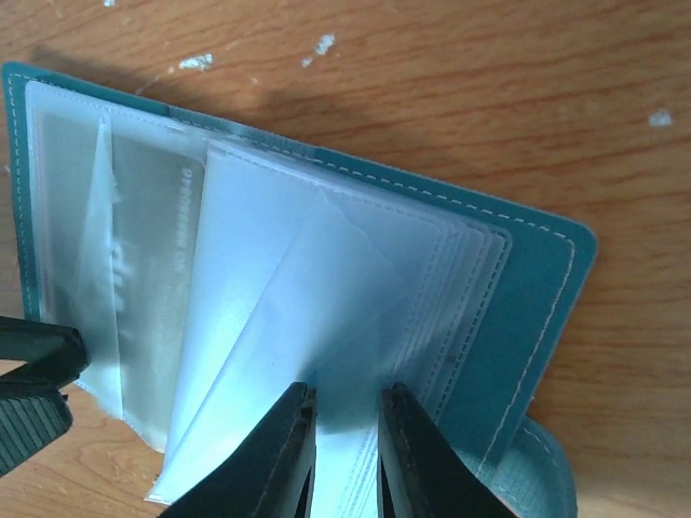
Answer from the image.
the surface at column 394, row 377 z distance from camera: 91 millimetres
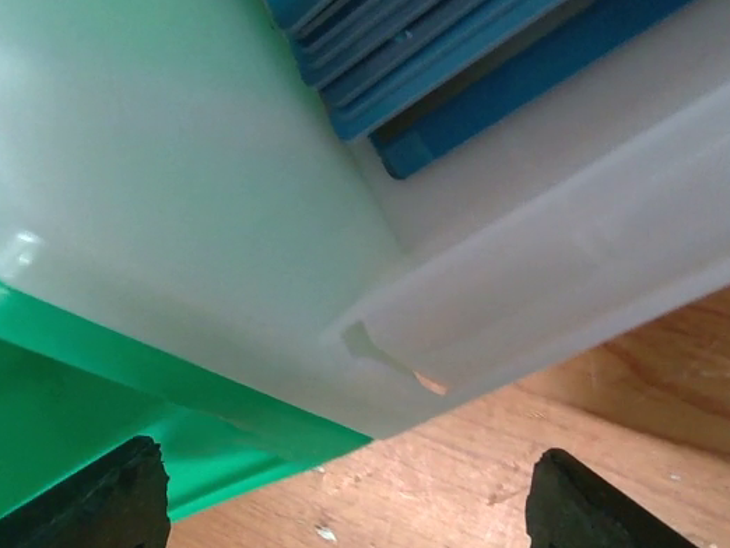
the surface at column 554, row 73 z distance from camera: 99 millimetres
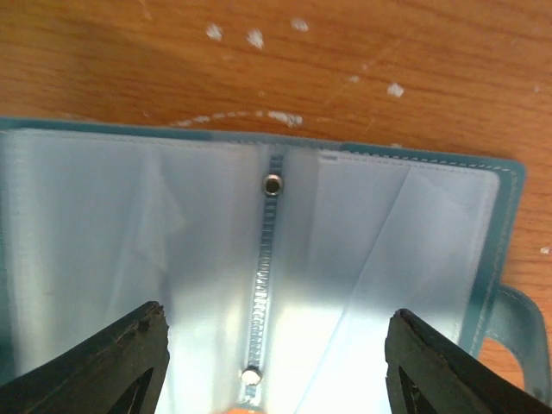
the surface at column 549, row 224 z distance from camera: 112 millimetres
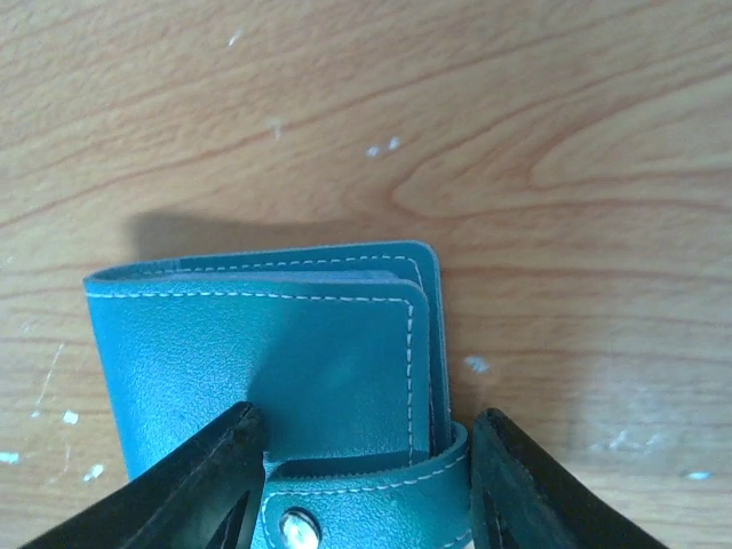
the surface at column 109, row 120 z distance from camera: 101 millimetres
